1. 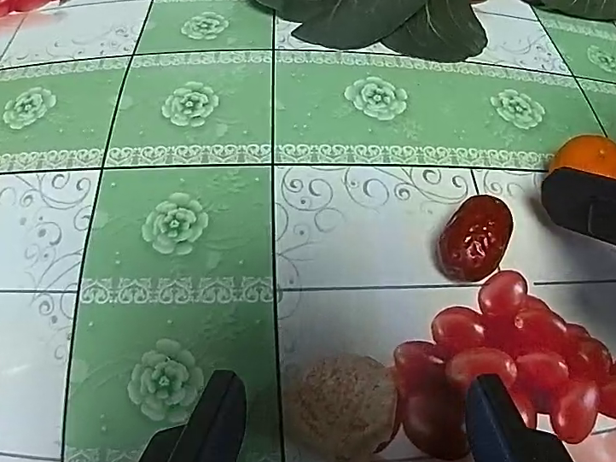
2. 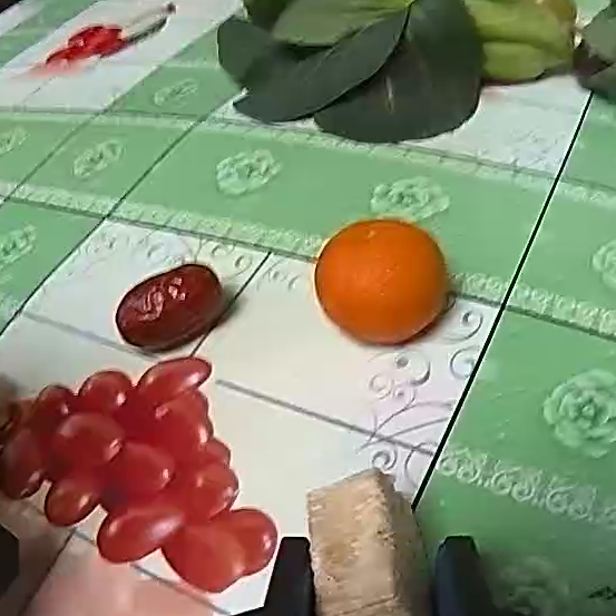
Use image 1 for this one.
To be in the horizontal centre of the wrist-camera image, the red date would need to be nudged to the left.
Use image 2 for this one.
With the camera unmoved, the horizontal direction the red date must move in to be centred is right.
